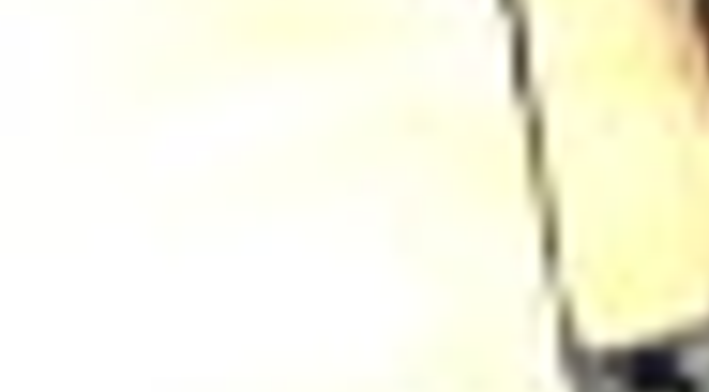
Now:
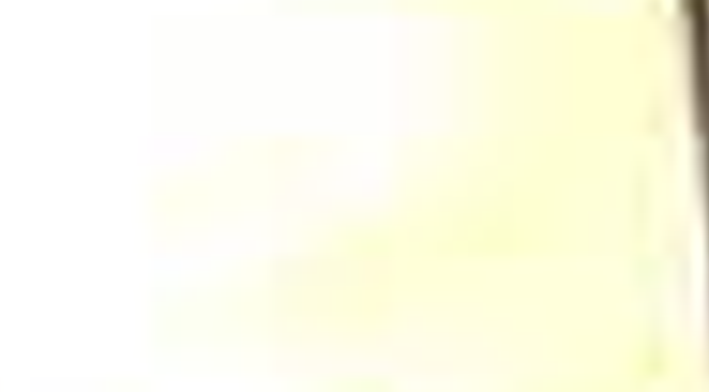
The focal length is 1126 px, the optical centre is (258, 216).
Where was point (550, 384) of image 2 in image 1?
[400, 8]
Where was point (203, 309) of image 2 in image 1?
out of view
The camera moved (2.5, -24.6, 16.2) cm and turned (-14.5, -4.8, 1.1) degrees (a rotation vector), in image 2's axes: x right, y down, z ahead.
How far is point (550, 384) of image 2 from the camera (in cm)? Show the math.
Same point in image 1: (400, 8)
Lens distortion: small
With the camera's turn undone = (400, 8) rotated by (14.5, 4.8, -1.1) degrees = (507, -318)
Parallax in y = -318 − 384 = -702 px
Pixels from centre = -318 − 216 = -534 px
Depth = (focal length × move down − pixels from centre × move ahead) / parallax = (1126 × (-24.6) − (-534) × 16.2) / (-702) = (-27699.6 − (-8650.8)) / (-702) = -19048.8 / (-702) = 27.1 cm
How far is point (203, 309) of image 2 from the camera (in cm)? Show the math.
Same point in image 1: out of view, so can't triangulate
Estimated depth ≈ 22.4 cm
